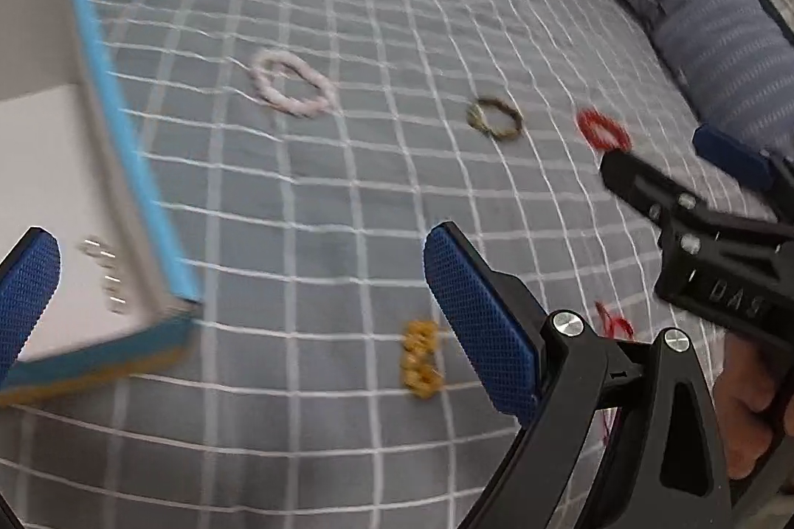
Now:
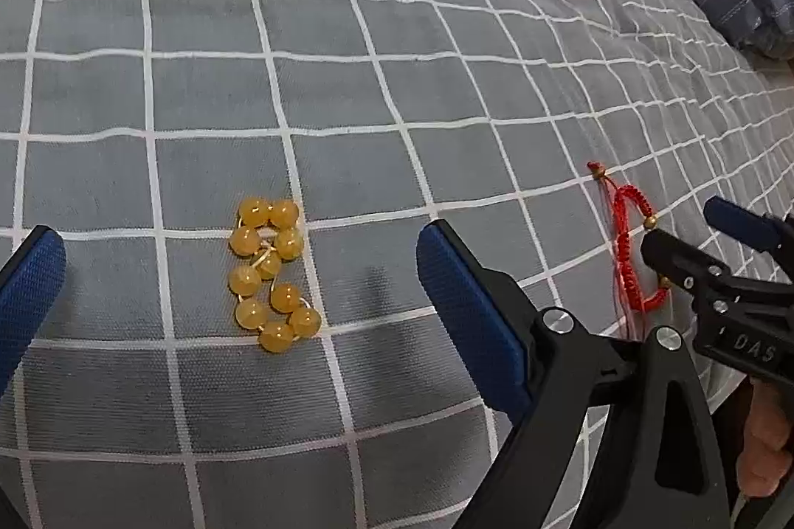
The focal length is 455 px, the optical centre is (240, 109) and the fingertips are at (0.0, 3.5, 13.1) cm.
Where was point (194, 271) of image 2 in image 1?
[385, 357]
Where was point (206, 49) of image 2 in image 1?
[390, 228]
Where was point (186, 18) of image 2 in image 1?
[378, 206]
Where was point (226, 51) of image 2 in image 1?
[401, 230]
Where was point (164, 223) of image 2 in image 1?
[371, 331]
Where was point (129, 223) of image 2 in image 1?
[352, 330]
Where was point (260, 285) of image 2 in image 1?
[416, 365]
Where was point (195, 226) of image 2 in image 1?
[387, 333]
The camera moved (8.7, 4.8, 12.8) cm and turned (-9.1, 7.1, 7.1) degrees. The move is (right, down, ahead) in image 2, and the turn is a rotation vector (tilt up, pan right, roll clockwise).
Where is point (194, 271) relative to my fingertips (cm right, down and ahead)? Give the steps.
In image 1: (385, 357)
Lens distortion: too large to triangulate
Depth by eye ≈ 13.7 cm
Right of the camera ≈ -1.4 cm
Down from the camera ≈ 5.1 cm
From the fingertips = (right, down, depth) - fingertips = (-1.4, 5.1, 13.7) - (0.0, 3.5, 13.1) = (-1.4, 1.6, 0.6) cm
Between the fingers? maybe
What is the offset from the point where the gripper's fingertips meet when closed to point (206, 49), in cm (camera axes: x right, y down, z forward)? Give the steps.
In image 1: (390, 228)
Lens distortion: too large to triangulate
Depth by eye ≈ 18.6 cm
Right of the camera = (x - centre x) · depth / focal length = (206 - 240) · 18.6 / 455 = -1.4 cm
Down from the camera = (y - centre y) · depth / focal length = (49 - 109) · 18.6 / 455 = -2.5 cm
From the fingertips = (right, down, depth) - fingertips = (-1.4, -2.5, 18.6) - (0.0, 3.5, 13.1) = (-1.4, -6.0, 5.5) cm
Between the fingers? no
